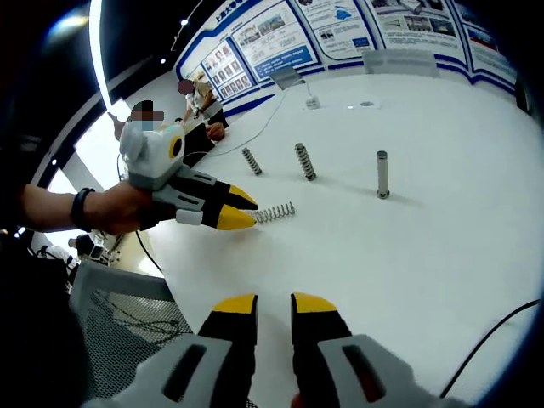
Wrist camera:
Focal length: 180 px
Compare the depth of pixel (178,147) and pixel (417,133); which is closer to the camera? pixel (178,147)
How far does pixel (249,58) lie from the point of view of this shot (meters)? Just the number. 2.021
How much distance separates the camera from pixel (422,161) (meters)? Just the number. 0.187
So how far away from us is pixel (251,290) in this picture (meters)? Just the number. 0.181
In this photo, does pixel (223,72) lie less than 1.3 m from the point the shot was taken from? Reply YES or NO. NO.
